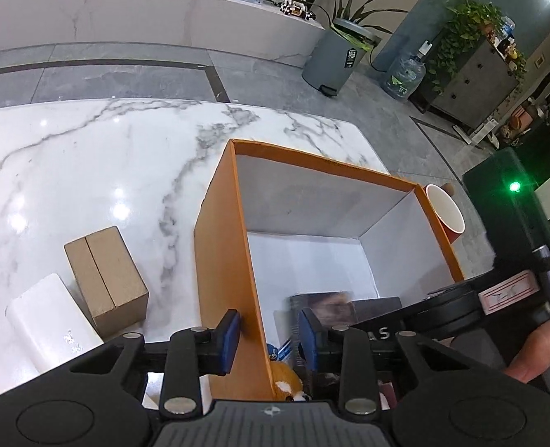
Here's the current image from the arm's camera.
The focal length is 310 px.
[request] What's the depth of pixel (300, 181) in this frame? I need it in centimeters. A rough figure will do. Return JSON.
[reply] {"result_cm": 24}
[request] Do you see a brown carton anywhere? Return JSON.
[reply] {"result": true}
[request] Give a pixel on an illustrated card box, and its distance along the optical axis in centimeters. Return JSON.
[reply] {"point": null, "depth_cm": null}
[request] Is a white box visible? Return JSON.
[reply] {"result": true}
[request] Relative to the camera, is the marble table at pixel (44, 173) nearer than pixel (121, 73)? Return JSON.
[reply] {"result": true}
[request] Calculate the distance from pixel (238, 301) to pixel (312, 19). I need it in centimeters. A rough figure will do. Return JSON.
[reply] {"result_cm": 160}
